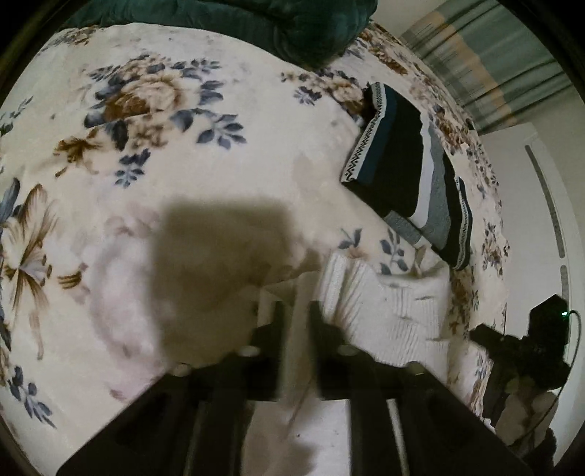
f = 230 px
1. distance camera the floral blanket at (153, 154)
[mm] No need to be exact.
150 millimetres
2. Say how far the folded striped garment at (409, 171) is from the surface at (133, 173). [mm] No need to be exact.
295 millimetres
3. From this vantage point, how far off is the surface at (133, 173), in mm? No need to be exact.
140 millimetres
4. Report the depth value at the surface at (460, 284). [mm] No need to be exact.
347 millimetres
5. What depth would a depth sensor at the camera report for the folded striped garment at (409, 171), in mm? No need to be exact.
244 millimetres
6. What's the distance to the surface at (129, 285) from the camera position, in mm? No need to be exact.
127 millimetres
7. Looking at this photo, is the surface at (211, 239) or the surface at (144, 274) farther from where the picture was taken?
the surface at (211, 239)
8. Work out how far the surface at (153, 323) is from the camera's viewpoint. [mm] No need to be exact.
130 millimetres
